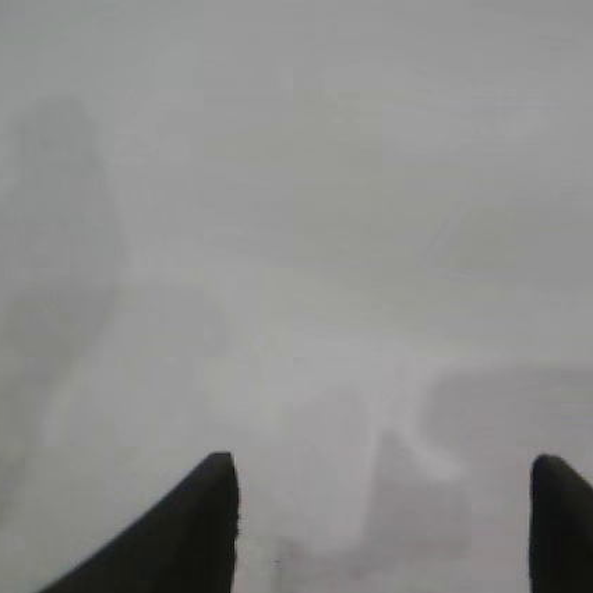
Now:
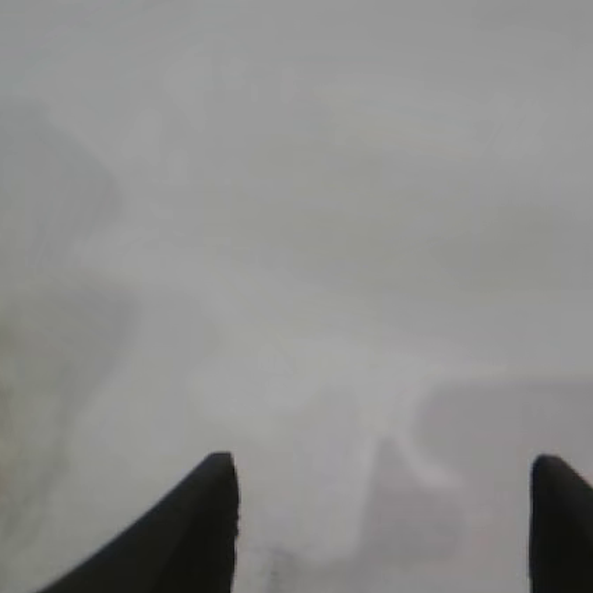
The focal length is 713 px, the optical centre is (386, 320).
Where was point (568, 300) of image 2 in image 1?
[573, 291]
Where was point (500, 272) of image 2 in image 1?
[504, 264]
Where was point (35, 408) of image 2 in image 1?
[42, 401]
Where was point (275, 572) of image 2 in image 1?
[280, 564]
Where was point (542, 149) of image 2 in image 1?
[547, 139]
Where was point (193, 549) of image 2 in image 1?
on the gripper
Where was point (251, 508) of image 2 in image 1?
[256, 500]
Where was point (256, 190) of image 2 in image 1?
[259, 182]
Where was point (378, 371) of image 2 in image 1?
[383, 364]
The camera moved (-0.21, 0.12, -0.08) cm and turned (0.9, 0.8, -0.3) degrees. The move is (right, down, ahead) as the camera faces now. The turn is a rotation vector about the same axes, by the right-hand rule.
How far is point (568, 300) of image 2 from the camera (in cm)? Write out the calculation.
Same point in image 1: (573, 291)
Lens distortion: small
Without the rotation = (573, 291) rotated by (-0.9, -0.8, 0.3) degrees = (562, 303)
Shift in x = 562 - 568 = -6 px, too small to triangulate
Depth ≈ 25.8 cm
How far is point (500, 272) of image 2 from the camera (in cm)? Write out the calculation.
Same point in image 1: (504, 264)
Lens distortion: small
Without the rotation = (504, 264) rotated by (-0.9, -0.8, 0.3) degrees = (494, 276)
Shift in x = 494 - 500 = -6 px, too small to triangulate
Depth ≈ 26.6 cm
